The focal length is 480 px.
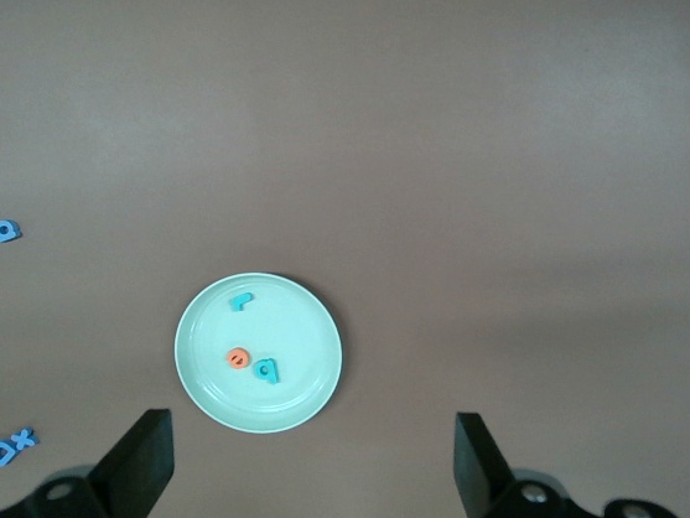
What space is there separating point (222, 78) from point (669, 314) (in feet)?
1.96

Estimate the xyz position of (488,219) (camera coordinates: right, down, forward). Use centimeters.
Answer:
(16.8, -4.6, 55.7)

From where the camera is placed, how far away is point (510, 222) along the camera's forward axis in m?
0.56

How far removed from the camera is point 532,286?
56.9 centimetres

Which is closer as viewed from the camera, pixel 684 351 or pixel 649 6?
pixel 649 6

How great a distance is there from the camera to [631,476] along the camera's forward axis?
60.6cm

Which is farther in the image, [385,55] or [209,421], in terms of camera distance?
[209,421]

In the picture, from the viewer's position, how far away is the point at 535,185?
548 mm

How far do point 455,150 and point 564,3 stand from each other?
19.7 centimetres

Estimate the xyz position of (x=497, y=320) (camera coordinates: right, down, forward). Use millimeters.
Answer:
(184, 74, 577)

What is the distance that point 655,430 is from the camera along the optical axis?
594 mm

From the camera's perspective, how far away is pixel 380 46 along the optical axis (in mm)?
528

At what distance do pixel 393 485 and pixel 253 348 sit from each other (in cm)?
25.3

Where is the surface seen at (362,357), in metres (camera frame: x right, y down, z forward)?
(0.021, 0.121, 0.591)

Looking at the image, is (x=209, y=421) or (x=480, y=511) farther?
(x=209, y=421)

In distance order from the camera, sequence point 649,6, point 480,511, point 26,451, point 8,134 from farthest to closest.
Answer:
1. point 26,451
2. point 8,134
3. point 649,6
4. point 480,511

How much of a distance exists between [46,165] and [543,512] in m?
0.63

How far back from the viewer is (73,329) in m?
0.60

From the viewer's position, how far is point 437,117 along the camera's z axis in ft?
1.77

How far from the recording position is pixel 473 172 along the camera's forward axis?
549 millimetres

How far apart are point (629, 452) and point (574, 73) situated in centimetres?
47.0

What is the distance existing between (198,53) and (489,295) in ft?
1.44

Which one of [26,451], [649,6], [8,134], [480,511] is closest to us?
[480,511]
